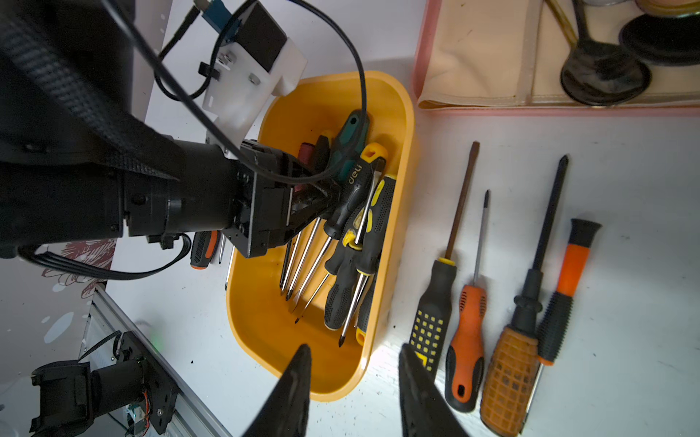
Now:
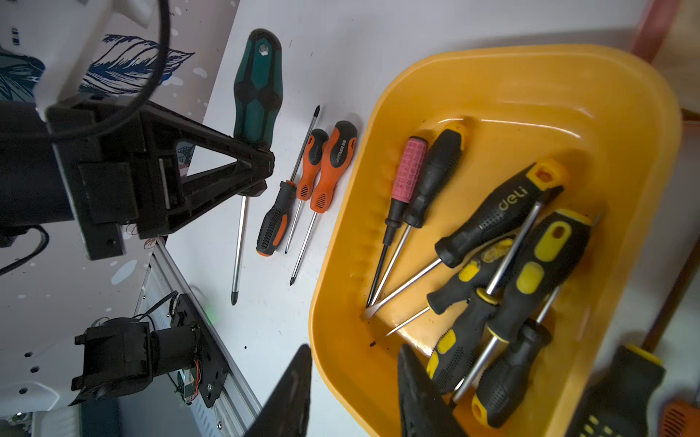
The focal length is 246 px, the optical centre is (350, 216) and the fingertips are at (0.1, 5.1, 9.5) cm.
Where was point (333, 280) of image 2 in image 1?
[247, 266]
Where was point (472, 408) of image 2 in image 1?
[356, 337]
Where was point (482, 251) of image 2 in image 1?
[353, 221]
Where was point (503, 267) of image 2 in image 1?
[362, 223]
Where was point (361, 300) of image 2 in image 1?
[278, 282]
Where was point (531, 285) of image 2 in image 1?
[371, 227]
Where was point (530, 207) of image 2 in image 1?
[368, 177]
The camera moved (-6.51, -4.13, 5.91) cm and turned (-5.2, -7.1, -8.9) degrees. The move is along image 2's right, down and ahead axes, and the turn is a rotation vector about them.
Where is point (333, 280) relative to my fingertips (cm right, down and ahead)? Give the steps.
In image 1: (247, 266)
Lens distortion: small
Corrected for the turn = (247, 266) rotated by (5.2, 7.1, 8.9) degrees = (278, 228)
Parallax in x = 278 - 333 = -55 px
Pixels from centre = 278 - 350 = -72 px
Depth = (focal length * move right - pixels from centre * move ahead) / parallax = (246 * (-6.51) - (-72) * 5.91) / (-55) = (-1601.46 - (-425.52)) / (-55) = -1175.94 / (-55) = 21.4 cm
Right of the camera: about -1.5 cm
Down from the camera: about 5.2 cm
From the fingertips = (right, down, depth) - fingertips = (-1.5, 5.2, 21.4) - (0.1, 5.1, 9.5) = (-1.6, 0.1, 11.9) cm
Between the fingers? no
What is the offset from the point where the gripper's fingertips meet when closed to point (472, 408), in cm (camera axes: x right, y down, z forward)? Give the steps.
In image 1: (356, 337)
Lens distortion: small
Corrected for the turn = (356, 337) rotated by (5.2, 7.1, 8.9) degrees = (369, 313)
Parallax in x = 369 - 472 = -103 px
Pixels from centre = 369 - 350 = 19 px
Depth = (focal length * move right - pixels from centre * move ahead) / parallax = (246 * (-6.51) - 19 * 5.91) / (-103) = (-1601.46 - 112.29) / (-103) = -1713.75 / (-103) = 16.6 cm
Right of the camera: about 8.3 cm
Down from the camera: about 12.1 cm
From the fingertips = (right, down, depth) - fingertips = (8.3, 12.1, 16.6) - (0.1, 5.1, 9.5) = (8.2, 7.0, 7.1) cm
Between the fingers? no
